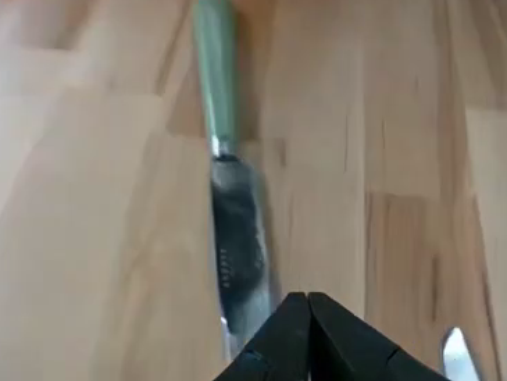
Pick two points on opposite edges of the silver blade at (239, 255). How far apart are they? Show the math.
True size: about 1.8 cm
Edge pixels: (216, 258), (267, 252)
Apparent size = sqrt((267 - 216)^2 + (258 - 252)^2) = 51 px
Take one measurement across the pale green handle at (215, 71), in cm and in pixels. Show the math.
True size: about 1.6 cm
Edge pixels: (199, 72), (233, 71)
Apparent size = sqrt((233 - 199)^2 + (72 - 71)^2) = 34 px
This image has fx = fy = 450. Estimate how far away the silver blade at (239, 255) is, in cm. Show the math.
Depth = focal length * true size / apparent size = 450 * 1.8 / 51 = 15.9 cm
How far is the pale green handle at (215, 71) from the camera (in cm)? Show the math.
Depth = focal length * true size / apparent size = 450 * 1.6 / 34 = 21.2 cm
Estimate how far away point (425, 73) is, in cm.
20.9
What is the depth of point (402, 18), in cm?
22.8
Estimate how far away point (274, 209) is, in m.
0.171
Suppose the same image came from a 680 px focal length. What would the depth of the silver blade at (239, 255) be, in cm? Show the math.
Depth = focal length * true size / apparent size = 680 * 1.8 / 51 = 24.0 cm
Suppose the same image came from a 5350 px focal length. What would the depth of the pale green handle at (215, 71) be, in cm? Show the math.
Depth = focal length * true size / apparent size = 5350 * 1.6 / 34 = 251.8 cm
